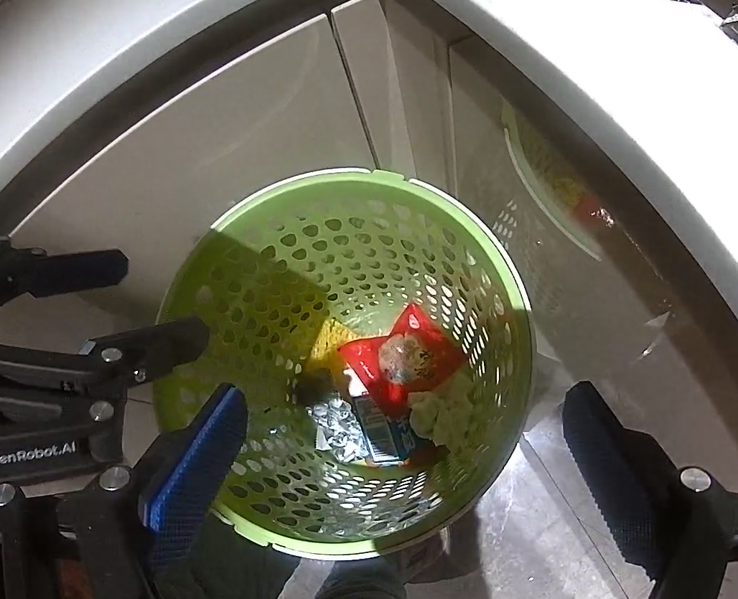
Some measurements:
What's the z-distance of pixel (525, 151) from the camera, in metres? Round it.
0.21
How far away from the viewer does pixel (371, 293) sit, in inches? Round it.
19
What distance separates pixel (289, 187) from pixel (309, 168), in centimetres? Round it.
6
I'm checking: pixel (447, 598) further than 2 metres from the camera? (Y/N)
N.
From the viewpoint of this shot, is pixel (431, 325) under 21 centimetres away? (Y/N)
N.
